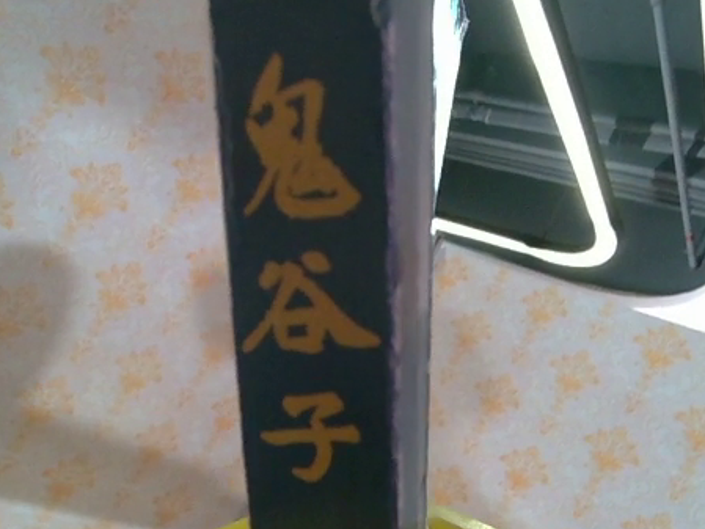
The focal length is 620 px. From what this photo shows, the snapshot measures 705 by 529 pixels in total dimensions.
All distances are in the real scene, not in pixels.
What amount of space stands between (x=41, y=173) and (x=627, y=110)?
8.498 feet

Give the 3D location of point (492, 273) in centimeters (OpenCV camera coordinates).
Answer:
(18.2, 1.3, 80.8)

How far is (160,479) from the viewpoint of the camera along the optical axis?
0.672m

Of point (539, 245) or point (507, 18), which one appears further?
point (539, 245)

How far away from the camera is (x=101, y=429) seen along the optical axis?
1.974ft

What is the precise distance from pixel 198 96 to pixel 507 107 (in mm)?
2658

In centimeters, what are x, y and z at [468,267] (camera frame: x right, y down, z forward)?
(15.6, 0.5, 83.0)

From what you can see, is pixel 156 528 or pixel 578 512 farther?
pixel 156 528

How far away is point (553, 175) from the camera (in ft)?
10.848

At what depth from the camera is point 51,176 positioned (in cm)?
50.3

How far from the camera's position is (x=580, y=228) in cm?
321.3

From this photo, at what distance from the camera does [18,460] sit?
1.793 feet

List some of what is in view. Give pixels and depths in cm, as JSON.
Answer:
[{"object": "dark portrait book", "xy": [321, 321], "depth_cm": 4.6}]

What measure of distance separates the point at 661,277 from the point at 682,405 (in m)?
2.582

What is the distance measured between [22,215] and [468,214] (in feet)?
10.610

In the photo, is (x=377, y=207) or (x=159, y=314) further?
(x=159, y=314)

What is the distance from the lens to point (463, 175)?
3.703 m

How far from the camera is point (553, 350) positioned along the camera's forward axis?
28.27 inches
